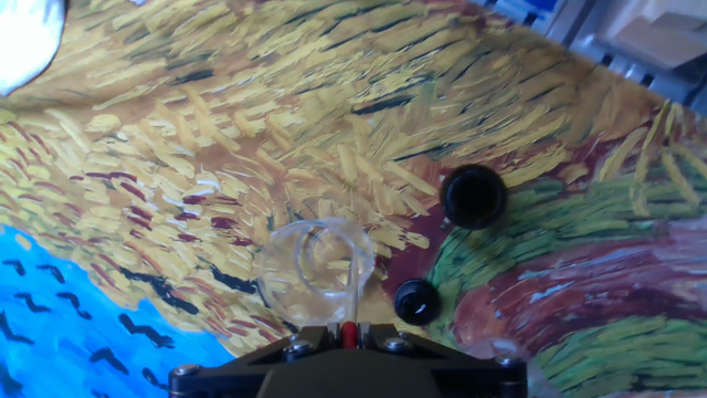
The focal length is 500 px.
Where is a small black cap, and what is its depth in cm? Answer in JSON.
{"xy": [415, 302], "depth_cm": 46.7}
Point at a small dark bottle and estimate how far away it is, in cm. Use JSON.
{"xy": [472, 192], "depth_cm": 38.4}
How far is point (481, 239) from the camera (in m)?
0.476
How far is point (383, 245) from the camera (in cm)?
49.1
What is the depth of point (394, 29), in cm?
48.7
